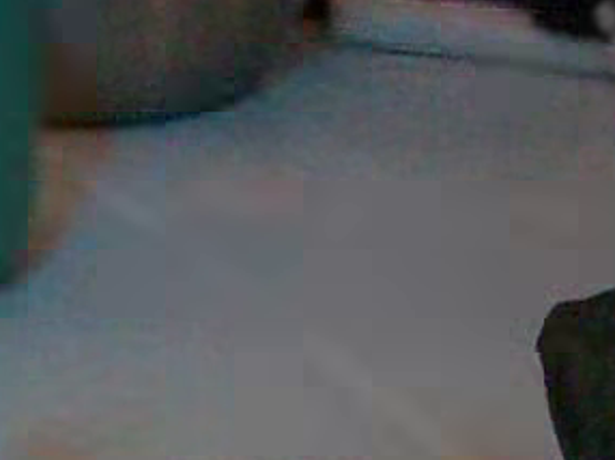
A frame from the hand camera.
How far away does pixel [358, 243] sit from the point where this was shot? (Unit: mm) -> Around 259 mm.
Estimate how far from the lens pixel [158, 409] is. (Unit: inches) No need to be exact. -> Roughly 7 in from the viewpoint.
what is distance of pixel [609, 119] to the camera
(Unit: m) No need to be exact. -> Pixel [609, 119] sits about 0.40 m away.
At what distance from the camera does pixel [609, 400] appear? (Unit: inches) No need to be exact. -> Roughly 4 in from the viewpoint.
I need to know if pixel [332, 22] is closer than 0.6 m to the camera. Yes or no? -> Yes.
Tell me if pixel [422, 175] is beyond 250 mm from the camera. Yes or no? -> Yes.
